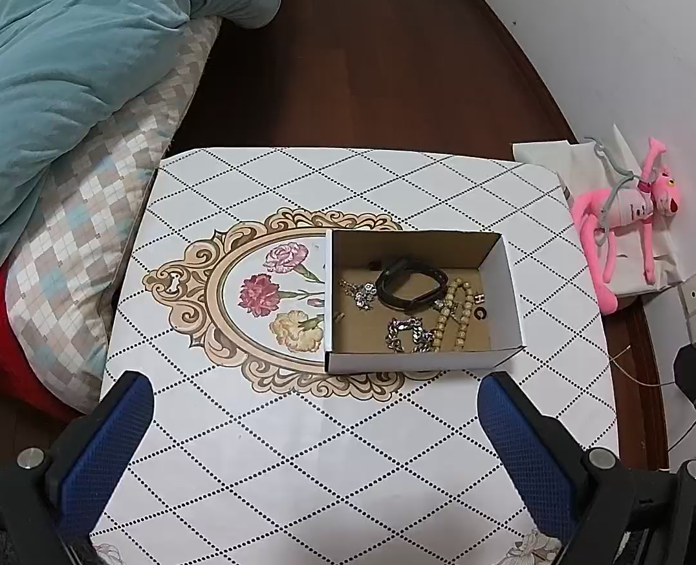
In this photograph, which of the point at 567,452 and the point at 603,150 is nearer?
the point at 567,452

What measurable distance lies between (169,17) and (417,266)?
0.517m

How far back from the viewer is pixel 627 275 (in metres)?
0.747

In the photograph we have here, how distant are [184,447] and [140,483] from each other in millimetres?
63

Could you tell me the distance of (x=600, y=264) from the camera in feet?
2.470

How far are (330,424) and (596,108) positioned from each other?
3.856 feet

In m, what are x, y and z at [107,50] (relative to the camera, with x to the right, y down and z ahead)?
(-0.312, -0.306, 0.385)

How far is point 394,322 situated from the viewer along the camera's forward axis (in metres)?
0.401

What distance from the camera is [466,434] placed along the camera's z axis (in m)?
0.362

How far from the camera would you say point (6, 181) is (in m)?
0.304

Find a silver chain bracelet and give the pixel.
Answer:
(407,335)

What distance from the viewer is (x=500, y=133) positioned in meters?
1.201

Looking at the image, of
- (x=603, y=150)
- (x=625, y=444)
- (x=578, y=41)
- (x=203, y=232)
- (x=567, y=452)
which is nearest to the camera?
(x=567, y=452)

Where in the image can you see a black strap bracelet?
(407,286)

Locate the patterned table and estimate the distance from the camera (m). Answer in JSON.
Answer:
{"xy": [310, 466], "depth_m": 0.341}

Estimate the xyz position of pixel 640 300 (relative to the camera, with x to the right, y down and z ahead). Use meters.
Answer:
(0.785, 0.060, 0.851)

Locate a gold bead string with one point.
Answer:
[462,319]

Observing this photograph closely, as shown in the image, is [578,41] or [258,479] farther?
[578,41]

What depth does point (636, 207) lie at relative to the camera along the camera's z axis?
2.387 ft

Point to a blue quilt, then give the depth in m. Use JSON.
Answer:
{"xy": [6, 91], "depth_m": 0.295}

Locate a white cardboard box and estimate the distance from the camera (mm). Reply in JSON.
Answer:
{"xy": [510, 285], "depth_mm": 359}

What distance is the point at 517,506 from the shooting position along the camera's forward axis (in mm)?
329

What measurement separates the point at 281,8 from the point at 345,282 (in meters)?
1.697
